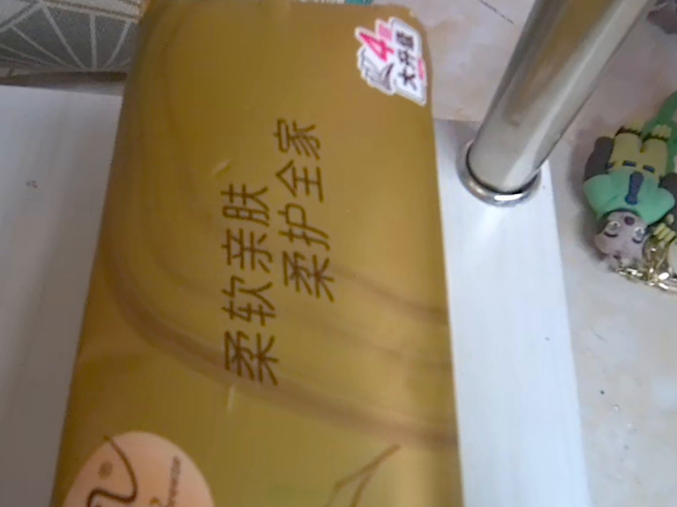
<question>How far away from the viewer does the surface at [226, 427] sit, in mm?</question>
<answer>101 mm</answer>
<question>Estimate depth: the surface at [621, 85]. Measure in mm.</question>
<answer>366 mm</answer>
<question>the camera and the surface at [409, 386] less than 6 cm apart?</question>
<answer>No</answer>
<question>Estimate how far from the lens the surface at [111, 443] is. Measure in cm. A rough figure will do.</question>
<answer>10 cm</answer>
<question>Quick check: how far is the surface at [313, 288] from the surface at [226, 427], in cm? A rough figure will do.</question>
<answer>3 cm</answer>
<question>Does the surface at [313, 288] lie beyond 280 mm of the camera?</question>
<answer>No</answer>
